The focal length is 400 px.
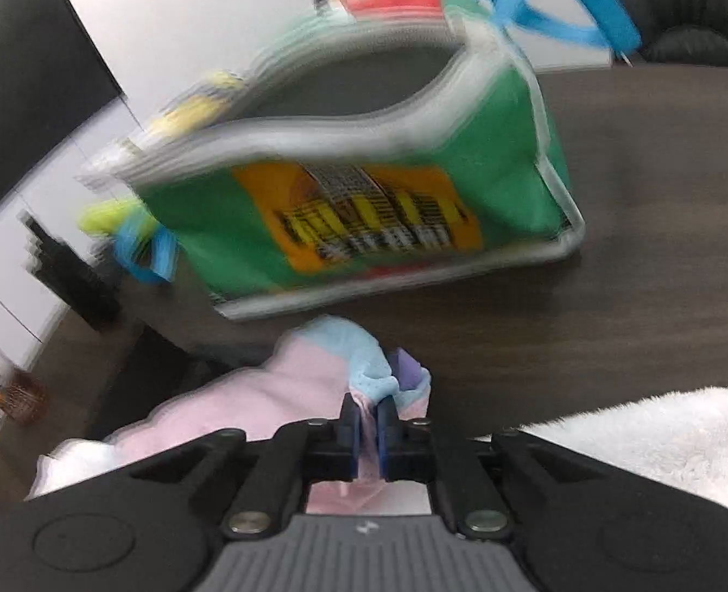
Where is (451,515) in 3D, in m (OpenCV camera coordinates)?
(0.014, 0.035, 0.058)

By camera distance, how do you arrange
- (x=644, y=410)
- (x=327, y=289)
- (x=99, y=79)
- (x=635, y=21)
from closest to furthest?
(x=644, y=410) → (x=327, y=289) → (x=635, y=21) → (x=99, y=79)

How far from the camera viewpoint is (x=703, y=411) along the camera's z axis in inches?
4.93

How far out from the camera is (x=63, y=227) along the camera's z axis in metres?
1.47

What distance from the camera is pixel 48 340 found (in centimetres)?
46.0

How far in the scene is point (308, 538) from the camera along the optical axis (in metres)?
0.05

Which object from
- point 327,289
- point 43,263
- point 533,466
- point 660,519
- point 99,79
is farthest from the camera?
point 99,79

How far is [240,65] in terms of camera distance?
1.95 metres

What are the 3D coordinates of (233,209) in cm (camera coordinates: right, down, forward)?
(-8.1, -5.3, 23.9)

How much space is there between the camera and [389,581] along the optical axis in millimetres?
44

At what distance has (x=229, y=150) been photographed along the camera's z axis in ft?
0.64

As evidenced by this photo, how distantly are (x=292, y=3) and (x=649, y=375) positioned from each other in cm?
221.7

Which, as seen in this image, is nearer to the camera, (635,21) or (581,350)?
(581,350)

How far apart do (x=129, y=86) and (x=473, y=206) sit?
2.31 meters

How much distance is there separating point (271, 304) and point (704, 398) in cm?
27.6

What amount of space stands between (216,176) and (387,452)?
190 mm

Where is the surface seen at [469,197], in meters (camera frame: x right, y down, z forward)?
(0.051, -0.048, 0.191)

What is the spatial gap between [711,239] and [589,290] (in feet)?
0.34

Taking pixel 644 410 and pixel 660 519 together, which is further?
pixel 644 410

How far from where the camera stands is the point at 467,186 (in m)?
0.18

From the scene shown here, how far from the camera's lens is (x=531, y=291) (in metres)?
0.22

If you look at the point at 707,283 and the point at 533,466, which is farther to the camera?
the point at 707,283

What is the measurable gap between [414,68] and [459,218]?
3.24 inches
